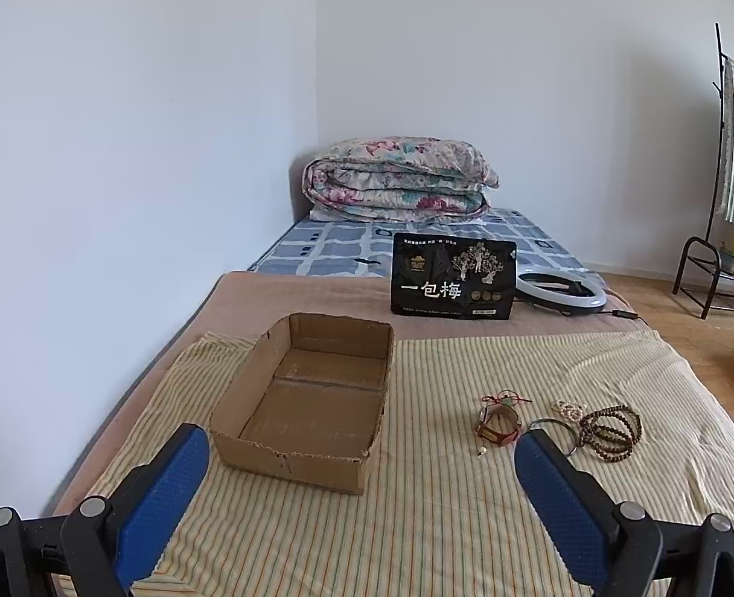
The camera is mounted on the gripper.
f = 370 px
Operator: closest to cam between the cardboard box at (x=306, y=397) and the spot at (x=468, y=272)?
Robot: The cardboard box at (x=306, y=397) is in front.
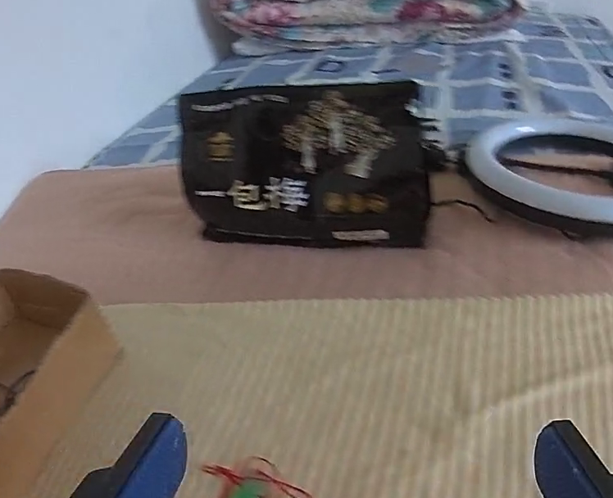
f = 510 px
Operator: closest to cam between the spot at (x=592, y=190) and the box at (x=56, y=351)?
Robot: The box at (x=56, y=351) is in front.
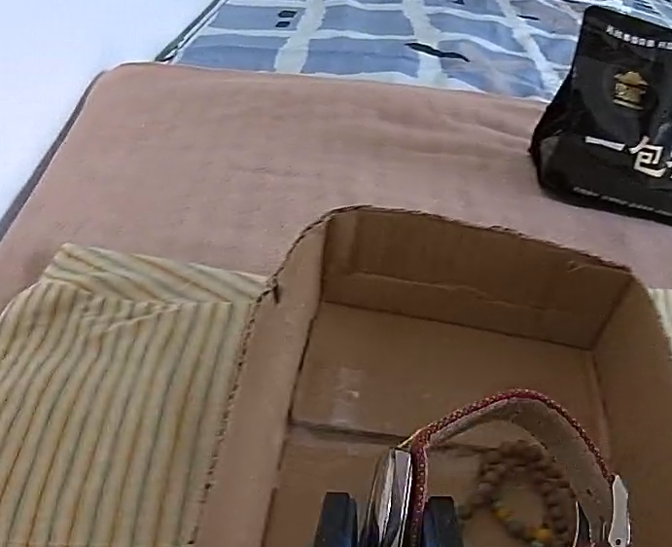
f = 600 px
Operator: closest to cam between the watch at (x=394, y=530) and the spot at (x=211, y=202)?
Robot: The watch at (x=394, y=530) is in front.
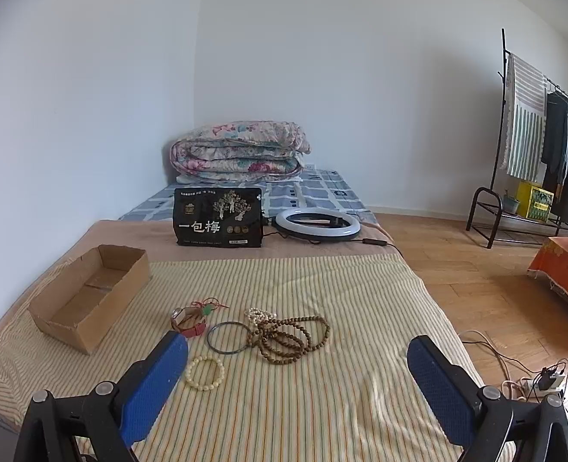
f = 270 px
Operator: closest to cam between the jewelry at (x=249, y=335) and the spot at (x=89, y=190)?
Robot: The jewelry at (x=249, y=335) is in front.
